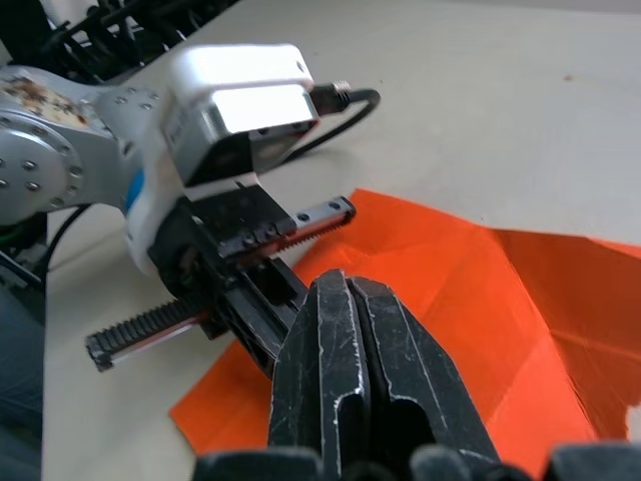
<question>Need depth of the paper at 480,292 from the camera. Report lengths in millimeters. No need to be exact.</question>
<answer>About 177 millimetres</answer>
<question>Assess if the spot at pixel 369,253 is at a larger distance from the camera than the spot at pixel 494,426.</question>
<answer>Yes</answer>
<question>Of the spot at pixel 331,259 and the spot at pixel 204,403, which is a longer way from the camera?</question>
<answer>The spot at pixel 331,259</answer>
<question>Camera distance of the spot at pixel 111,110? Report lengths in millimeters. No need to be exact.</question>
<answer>About 206 millimetres</answer>
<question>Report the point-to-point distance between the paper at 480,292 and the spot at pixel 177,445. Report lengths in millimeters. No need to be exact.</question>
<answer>About 156 millimetres</answer>
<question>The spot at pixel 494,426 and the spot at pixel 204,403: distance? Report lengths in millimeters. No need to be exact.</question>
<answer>About 129 millimetres</answer>
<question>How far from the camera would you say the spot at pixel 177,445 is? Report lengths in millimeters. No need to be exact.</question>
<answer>About 180 millimetres</answer>
